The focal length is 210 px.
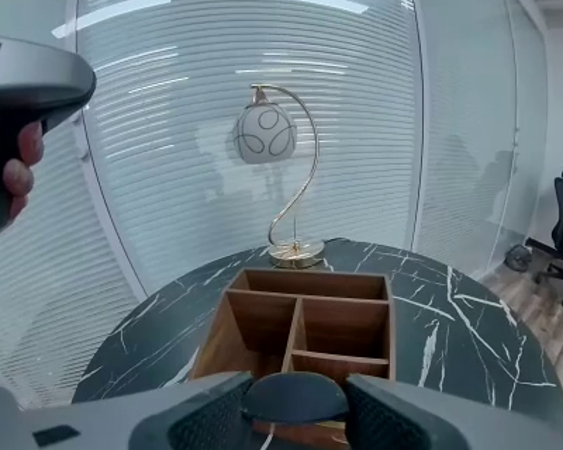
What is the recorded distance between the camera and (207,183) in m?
0.587

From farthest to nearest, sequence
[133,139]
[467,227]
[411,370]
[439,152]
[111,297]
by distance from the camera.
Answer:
1. [467,227]
2. [439,152]
3. [111,297]
4. [133,139]
5. [411,370]

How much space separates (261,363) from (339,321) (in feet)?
0.449

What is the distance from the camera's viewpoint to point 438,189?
33.33 inches

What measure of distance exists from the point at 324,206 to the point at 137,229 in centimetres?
57.6

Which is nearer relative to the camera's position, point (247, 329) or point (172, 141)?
point (247, 329)

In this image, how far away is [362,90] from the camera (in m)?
0.638

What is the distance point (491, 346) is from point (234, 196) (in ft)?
2.191

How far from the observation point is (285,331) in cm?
23.3

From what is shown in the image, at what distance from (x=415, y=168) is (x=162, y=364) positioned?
1.004m

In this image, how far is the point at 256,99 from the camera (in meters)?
0.414

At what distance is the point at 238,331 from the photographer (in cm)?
25.8

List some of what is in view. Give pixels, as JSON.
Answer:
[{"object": "box", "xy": [304, 324]}]

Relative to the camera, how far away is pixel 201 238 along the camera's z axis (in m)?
0.619

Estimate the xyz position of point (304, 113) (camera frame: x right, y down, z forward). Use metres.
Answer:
(0.063, -0.332, 0.612)

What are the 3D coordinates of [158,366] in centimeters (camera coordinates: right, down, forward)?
(-20.1, 21.0, 26.3)

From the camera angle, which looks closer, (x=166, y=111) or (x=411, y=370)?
(x=411, y=370)

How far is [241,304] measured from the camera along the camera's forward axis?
238 mm
